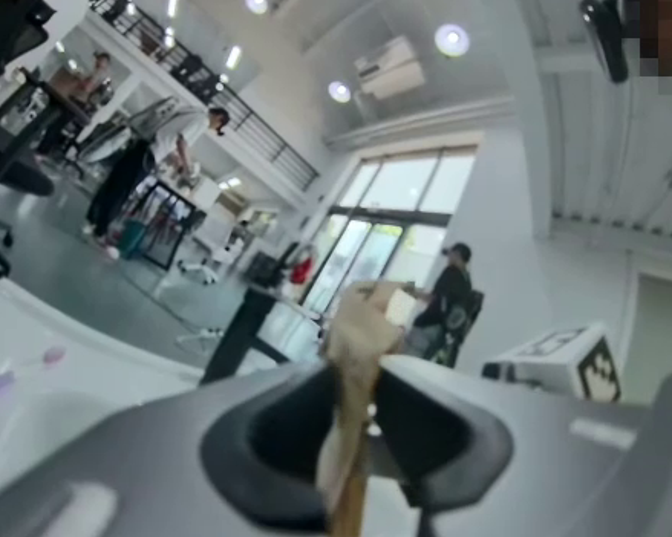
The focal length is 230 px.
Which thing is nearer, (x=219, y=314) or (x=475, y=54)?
(x=219, y=314)

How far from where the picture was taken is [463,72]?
3079mm

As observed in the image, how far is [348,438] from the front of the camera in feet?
0.303

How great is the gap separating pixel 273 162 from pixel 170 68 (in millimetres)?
3478

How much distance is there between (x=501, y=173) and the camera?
2.678 meters

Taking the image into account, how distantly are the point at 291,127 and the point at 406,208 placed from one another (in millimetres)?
3757

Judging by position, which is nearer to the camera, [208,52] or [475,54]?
[475,54]

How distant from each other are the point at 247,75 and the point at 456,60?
4796 mm

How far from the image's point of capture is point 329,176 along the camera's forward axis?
5630 millimetres

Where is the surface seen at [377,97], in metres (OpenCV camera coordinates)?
(0.898, -3.855, 4.277)

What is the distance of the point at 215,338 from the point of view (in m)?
1.497

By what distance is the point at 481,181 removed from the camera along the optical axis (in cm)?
286.8

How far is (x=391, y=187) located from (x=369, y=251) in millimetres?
1578

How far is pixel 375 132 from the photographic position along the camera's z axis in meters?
4.767

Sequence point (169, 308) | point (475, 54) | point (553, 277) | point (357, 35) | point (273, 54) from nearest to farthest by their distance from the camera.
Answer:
1. point (169, 308)
2. point (553, 277)
3. point (475, 54)
4. point (357, 35)
5. point (273, 54)

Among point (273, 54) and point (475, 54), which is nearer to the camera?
point (475, 54)

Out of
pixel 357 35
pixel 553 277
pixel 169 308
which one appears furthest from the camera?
pixel 357 35

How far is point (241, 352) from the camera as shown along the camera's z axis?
282 millimetres

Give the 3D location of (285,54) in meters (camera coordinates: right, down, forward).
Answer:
(-1.349, -5.243, 4.225)

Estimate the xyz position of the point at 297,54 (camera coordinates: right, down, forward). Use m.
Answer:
(-1.060, -5.343, 4.323)

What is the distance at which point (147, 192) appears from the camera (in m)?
1.792

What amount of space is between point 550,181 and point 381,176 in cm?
395.9

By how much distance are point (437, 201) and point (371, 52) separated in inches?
130.97
